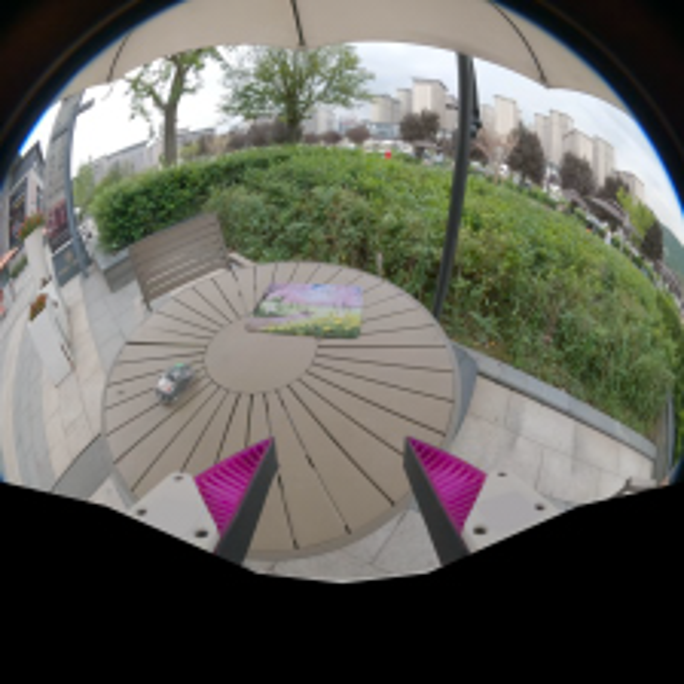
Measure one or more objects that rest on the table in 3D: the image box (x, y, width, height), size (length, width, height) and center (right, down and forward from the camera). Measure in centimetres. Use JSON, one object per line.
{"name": "small toy car", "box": [156, 363, 36, 40], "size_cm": [9.8, 5.1, 2.9], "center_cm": [-33.4, 8.2, 45.4]}

